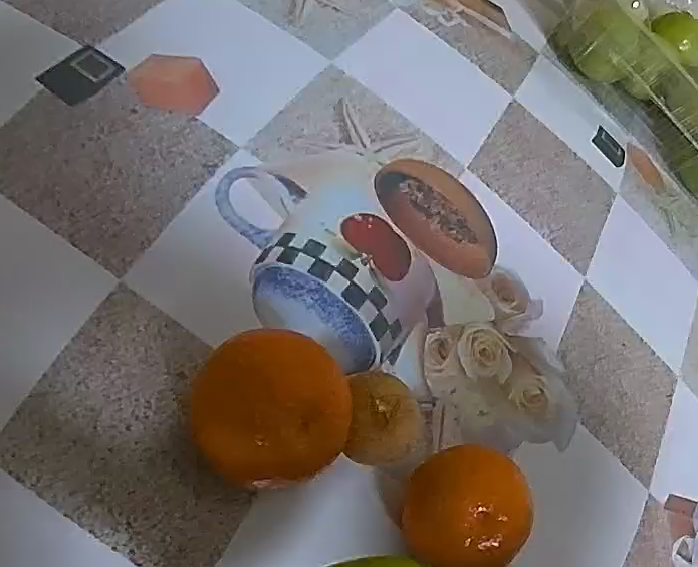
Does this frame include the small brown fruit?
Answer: Yes
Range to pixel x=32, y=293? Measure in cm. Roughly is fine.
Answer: 15 cm
